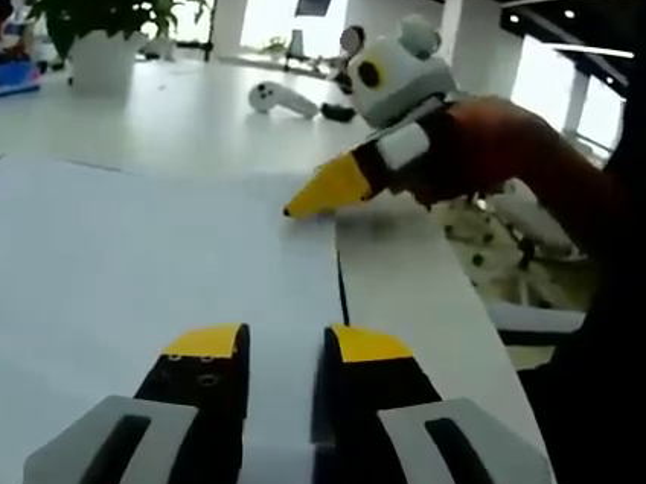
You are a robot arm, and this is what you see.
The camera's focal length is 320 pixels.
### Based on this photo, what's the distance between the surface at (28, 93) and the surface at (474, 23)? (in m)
Roughly 5.272 metres.

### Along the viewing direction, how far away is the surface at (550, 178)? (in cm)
The surface at (550, 178) sits about 22.2 centimetres away.

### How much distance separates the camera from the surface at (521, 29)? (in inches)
That's 150.4 inches.

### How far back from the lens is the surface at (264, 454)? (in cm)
8.8 centimetres, roughly.

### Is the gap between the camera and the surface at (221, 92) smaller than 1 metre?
Yes.

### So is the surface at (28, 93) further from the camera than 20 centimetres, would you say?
Yes.

